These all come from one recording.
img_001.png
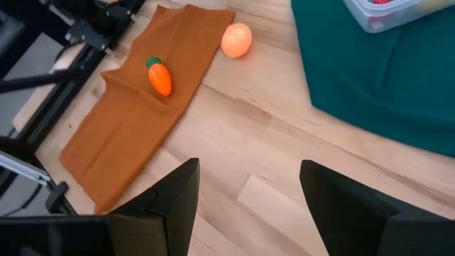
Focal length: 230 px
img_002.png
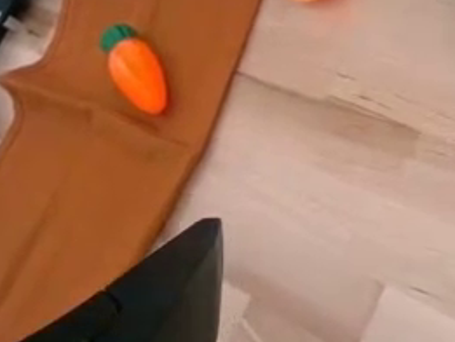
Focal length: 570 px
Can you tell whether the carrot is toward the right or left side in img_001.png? Left.
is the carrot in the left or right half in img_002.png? Left.
